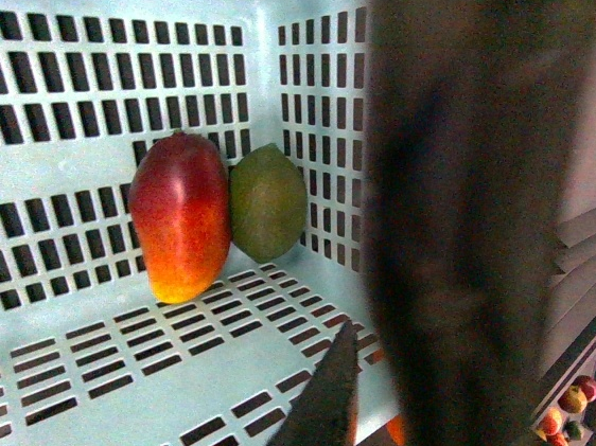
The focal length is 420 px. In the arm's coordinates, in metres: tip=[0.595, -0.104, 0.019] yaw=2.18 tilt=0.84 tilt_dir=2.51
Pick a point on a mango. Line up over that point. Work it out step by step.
Mango: at (181, 215)
Spot straight below the gripper: (67, 200)
Error right in the picture ≈ 0.049 m
Error up in the picture ≈ -0.008 m
Picture right, in the arm's axes = (cos(yaw), sin(yaw)) = (cos(2.18), sin(2.18)) = (-0.572, 0.820)
Picture up, in the arm's axes = (-sin(yaw), cos(yaw)) = (-0.820, -0.572)
Move = error right * picture right + error up * picture up = 0.049 * (-0.572, 0.820) + (-0.008) * (-0.820, -0.572) = (-0.021, 0.045) m
Goal = tip + move = (0.595, -0.104) + (-0.021, 0.045) = (0.574, -0.059) m
Distance to move = sqrt((-0.021)^2 + 0.045^2) = 0.050 m
Lined up before the move (within 0.02 m)? 0.050 >= 0.02, so no
